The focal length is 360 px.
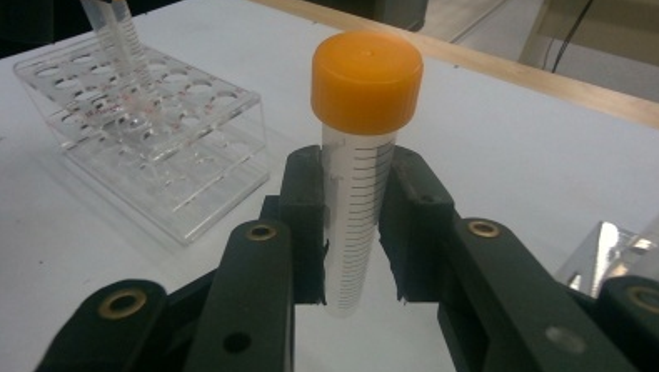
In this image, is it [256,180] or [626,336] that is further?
[256,180]

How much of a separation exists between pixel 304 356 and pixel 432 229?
0.462 feet

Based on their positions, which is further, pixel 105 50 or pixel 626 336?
pixel 105 50

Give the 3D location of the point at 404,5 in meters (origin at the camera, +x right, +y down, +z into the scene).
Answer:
(0.358, -0.859, 1.711)

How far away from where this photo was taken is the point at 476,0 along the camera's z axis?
103.05 inches

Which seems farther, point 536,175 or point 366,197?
point 536,175

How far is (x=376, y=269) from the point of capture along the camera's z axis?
0.22 metres

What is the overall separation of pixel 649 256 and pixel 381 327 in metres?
0.12

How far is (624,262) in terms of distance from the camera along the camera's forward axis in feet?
0.47

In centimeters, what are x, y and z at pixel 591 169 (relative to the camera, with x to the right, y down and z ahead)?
(21.2, -1.4, 29.4)

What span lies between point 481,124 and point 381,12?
1.35m

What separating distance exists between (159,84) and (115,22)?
0.05 metres

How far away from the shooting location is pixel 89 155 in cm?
28.4

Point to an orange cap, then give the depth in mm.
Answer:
[364, 130], 63 mm

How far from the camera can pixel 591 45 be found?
1261mm

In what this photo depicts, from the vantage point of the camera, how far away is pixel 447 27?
2.23 m

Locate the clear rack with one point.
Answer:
[150,120]

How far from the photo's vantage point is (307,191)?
2.90 inches

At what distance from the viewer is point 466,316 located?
72mm
